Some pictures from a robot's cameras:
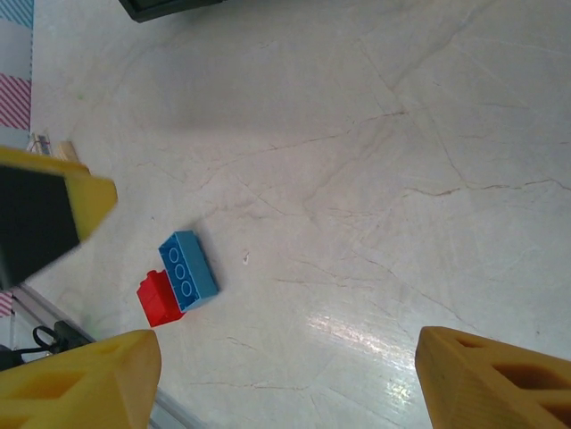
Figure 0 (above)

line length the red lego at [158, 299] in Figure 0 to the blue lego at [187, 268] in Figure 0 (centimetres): 4.0
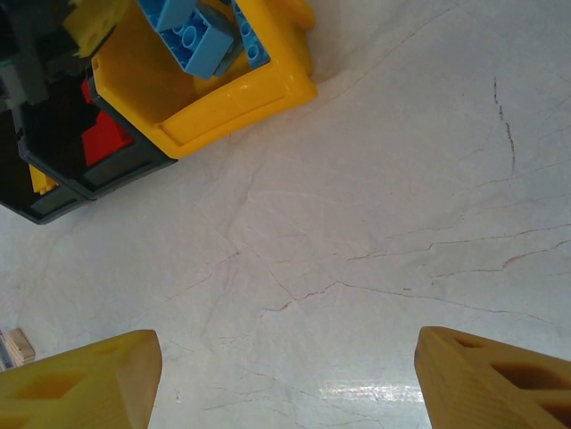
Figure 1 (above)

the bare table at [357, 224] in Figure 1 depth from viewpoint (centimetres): 21.1
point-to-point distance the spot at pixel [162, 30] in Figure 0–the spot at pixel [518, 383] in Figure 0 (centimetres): 39.5
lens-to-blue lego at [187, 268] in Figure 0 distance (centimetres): 30.2
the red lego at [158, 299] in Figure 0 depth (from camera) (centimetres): 30.9
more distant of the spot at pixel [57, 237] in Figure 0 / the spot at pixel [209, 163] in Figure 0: spot at pixel [209, 163] in Figure 0
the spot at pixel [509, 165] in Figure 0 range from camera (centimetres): 17.4
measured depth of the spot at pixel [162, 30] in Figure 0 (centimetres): 35.1
